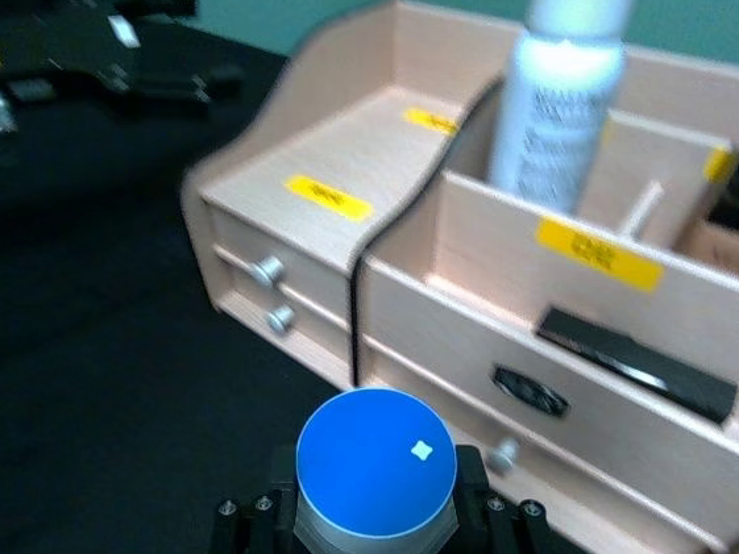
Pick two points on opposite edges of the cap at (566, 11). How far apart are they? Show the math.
Actual size ≈ 3.4 cm
Edge pixels: (528, 11), (630, 11)
Size in pixels = 630 − 528 = 102 px
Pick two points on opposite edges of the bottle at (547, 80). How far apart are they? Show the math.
Actual size ≈ 4.1 cm
Edge pixels: (509, 68), (610, 102)
Size in pixels = √((610 − 509)² + (102 − 68)²) = 107 px
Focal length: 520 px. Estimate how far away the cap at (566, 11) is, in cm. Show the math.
Depth = focal length × actual size / size in pixels = 520 × 3.4 / 102 = 17.3 cm
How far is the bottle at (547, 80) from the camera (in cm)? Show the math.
Depth = focal length × actual size / size in pixels = 520 × 4.1 / 107 = 19.9 cm
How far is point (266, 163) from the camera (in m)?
0.289
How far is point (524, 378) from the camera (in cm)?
19.2
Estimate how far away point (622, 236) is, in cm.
20.8
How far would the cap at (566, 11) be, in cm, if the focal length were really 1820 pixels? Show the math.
Depth = focal length × actual size / size in pixels = 1820 × 3.4 / 102 = 60.7 cm
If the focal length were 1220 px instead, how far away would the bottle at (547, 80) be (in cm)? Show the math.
Depth = focal length × actual size / size in pixels = 1220 × 4.1 / 107 = 46.7 cm
